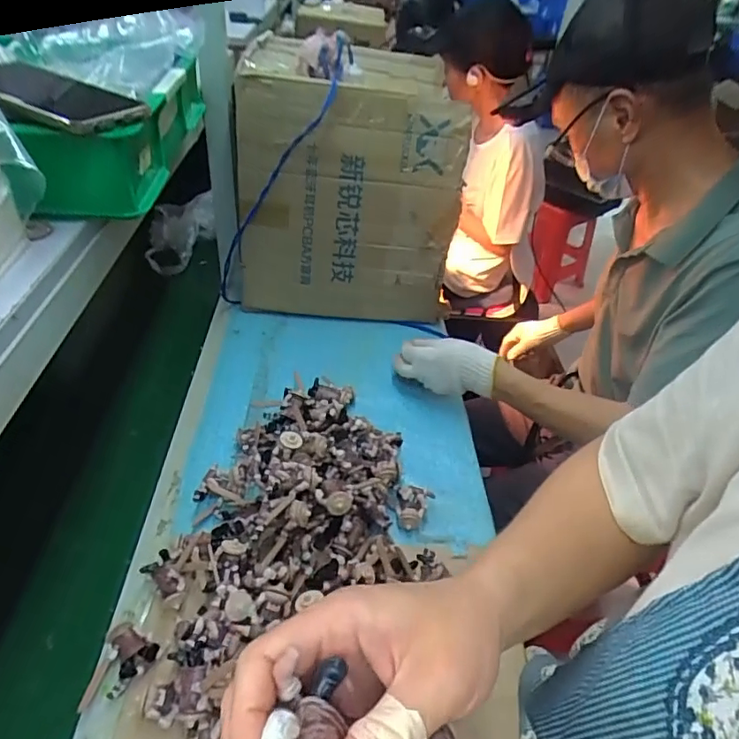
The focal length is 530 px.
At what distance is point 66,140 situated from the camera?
1.332 ft

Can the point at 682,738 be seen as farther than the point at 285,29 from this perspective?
No

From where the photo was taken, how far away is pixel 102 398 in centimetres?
86.5

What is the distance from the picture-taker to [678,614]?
22.8cm

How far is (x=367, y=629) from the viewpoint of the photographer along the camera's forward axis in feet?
0.681

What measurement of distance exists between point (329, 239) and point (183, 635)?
2.099 feet

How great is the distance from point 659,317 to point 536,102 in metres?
0.377

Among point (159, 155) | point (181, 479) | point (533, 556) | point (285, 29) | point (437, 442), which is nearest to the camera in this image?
point (533, 556)

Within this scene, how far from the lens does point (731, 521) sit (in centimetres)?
23.1

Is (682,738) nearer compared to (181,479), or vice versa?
(682,738)

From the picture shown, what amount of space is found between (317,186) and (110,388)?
47.0 centimetres

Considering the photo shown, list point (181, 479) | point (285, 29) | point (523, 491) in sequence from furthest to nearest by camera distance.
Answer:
1. point (285, 29)
2. point (523, 491)
3. point (181, 479)

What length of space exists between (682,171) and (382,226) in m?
0.457

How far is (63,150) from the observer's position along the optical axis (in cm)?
41.4

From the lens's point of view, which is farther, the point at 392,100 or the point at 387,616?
the point at 392,100

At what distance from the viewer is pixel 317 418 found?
72.9 centimetres

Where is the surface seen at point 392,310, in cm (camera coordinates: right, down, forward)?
(4.5, -11.3, 102.4)

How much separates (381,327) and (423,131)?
14.13 inches

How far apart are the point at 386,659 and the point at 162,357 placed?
2.613 feet

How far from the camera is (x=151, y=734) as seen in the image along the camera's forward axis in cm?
48.9

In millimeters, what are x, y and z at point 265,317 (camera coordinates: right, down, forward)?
(-198, -99, 1016)

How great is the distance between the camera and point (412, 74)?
108.6cm

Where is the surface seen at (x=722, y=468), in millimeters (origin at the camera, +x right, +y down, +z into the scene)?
(172, 48, 259)
